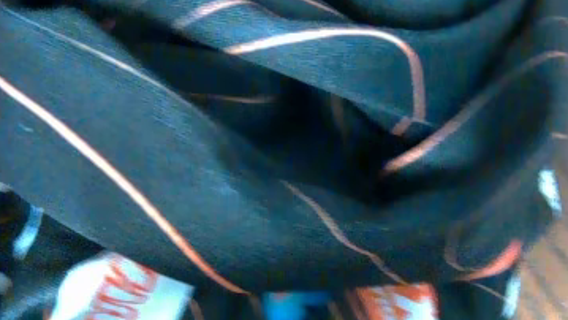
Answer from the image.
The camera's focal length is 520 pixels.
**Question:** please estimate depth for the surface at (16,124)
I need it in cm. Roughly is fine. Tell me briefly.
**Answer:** From the viewpoint of this photo, the surface at (16,124) is 9cm away.

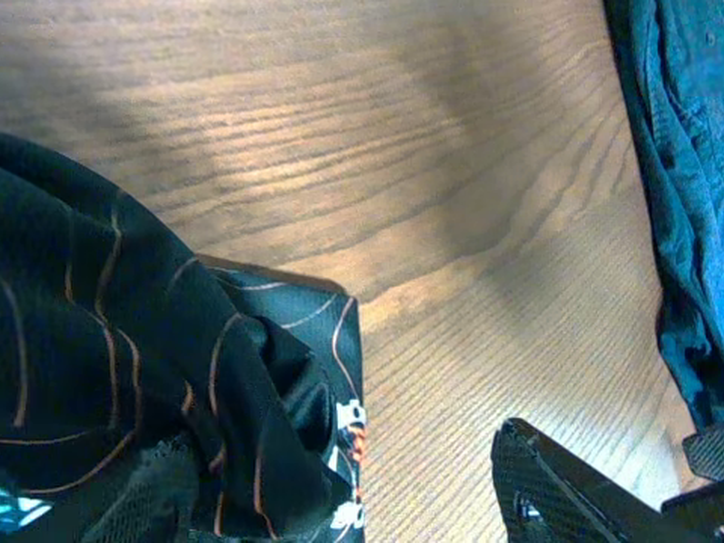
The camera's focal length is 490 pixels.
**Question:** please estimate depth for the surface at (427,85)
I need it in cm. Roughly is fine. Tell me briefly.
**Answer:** From the viewpoint of this photo, the surface at (427,85) is 27cm away.

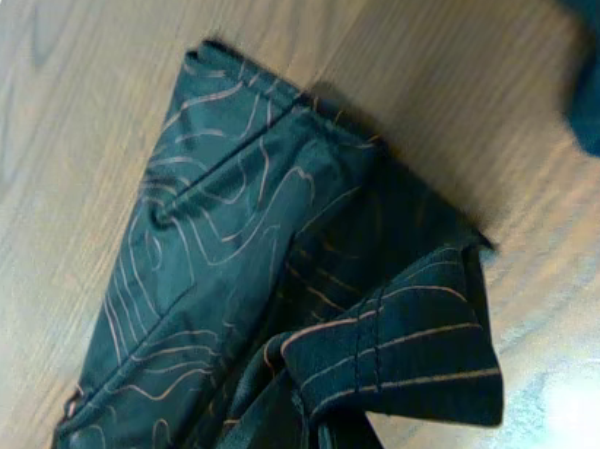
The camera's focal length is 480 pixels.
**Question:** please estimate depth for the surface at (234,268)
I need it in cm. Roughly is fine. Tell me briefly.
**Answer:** From the viewpoint of this photo, the surface at (234,268) is 30cm away.

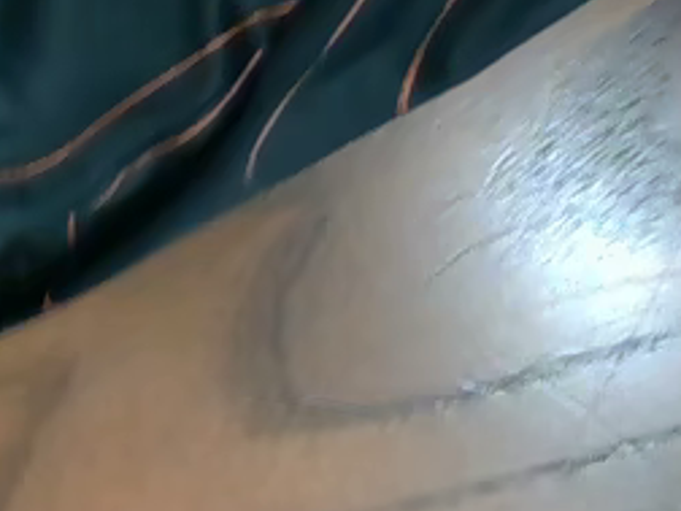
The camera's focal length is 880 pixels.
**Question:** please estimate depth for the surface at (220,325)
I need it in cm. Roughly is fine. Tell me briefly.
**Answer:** From the viewpoint of this photo, the surface at (220,325) is 19cm away.

